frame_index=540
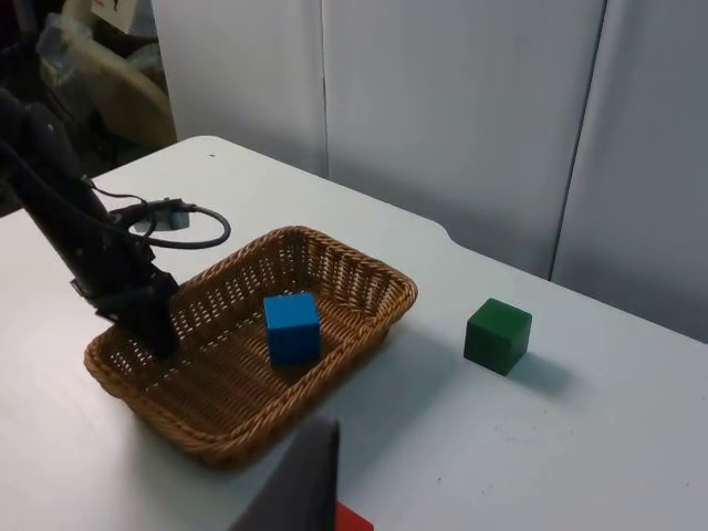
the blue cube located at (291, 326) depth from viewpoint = 65.4 cm
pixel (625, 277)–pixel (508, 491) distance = 37.3 cm
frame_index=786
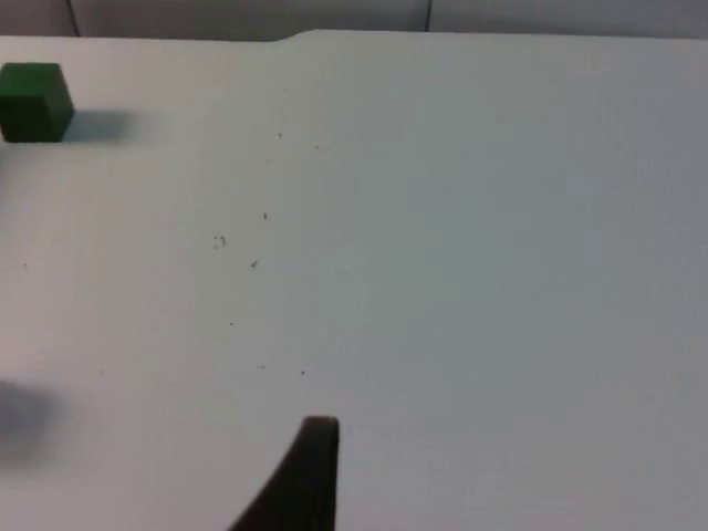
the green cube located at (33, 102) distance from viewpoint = 57.9 cm
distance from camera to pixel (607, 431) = 42.9 cm
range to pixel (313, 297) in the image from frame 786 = 49.6 cm
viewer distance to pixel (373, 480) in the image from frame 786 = 40.4 cm
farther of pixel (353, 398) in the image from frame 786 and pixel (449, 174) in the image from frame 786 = Pixel (449, 174) in the image from frame 786
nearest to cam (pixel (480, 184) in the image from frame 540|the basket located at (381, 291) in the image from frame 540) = The basket located at (381, 291) in the image from frame 540
